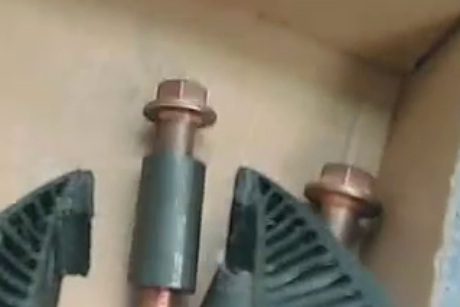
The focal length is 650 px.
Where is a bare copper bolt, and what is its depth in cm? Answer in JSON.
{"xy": [343, 198], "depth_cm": 17.1}
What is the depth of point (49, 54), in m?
0.201
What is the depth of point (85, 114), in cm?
19.4
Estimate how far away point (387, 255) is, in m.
0.160
